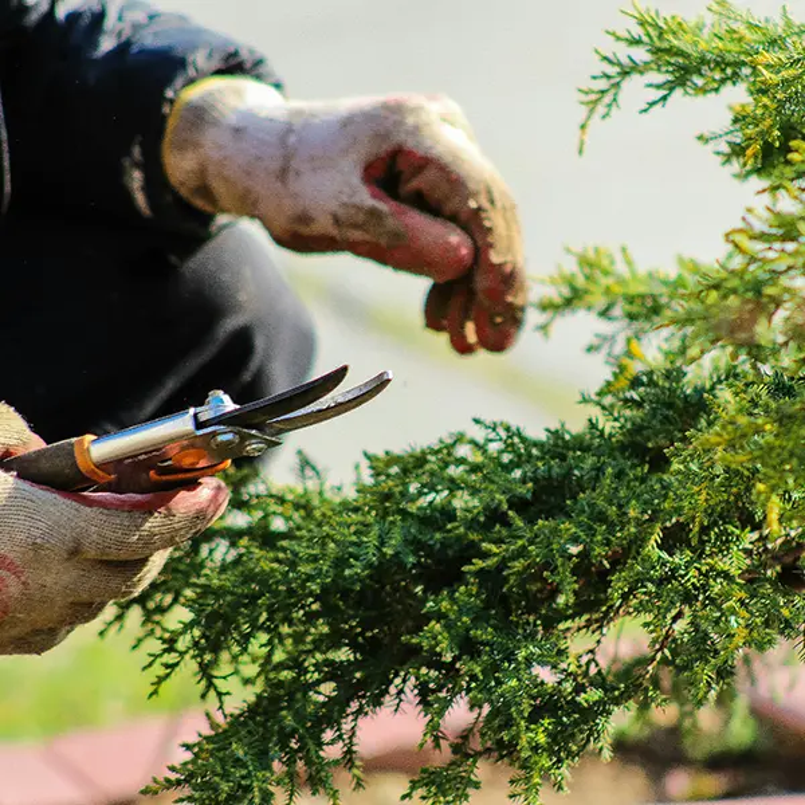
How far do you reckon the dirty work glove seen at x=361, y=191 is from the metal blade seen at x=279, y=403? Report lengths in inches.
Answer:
It comes to 7.6 inches.
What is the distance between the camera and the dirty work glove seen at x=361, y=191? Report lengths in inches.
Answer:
Maybe 34.6 inches.
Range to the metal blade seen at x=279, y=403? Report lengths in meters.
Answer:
About 0.719 meters.
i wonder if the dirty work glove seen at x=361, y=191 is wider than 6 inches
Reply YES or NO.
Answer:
NO
